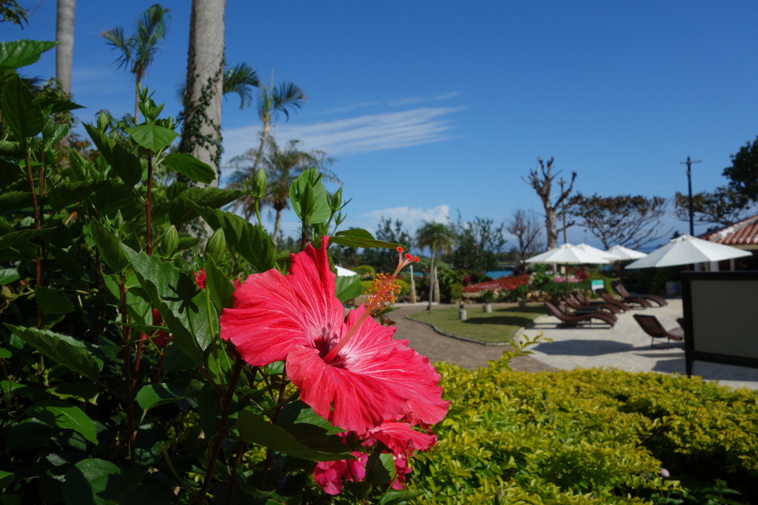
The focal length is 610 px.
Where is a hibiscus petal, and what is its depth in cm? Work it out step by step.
Position in the image: (369, 379)
Opposite edges: (286, 369), (441, 388)
Apparent span = √((441 − 286)² + (388 − 369)²) = 156 px
True span ≈ 9.3 cm
Depth = focal length × true span / apparent span = 610 × 9.3 / 156 = 36.4 cm
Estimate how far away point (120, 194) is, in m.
0.531
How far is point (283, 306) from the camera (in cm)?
37.5
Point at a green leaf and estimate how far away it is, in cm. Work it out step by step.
Position in the image: (176, 303)
Opposite edges: (124, 245), (208, 345)
Apparent span = √((208 − 124)² + (345 − 245)²) = 131 px
True span ≈ 8.5 cm
Depth = focal length × true span / apparent span = 610 × 8.5 / 131 = 39.6 cm
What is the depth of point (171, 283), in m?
0.408
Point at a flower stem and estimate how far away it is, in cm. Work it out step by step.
Position in the image: (220, 429)
Opposite edges: (199, 501), (240, 358)
Apparent span = √((240 − 199)² + (501 − 358)²) = 149 px
True span ≈ 9.3 cm
Depth = focal length × true span / apparent span = 610 × 9.3 / 149 = 38.1 cm
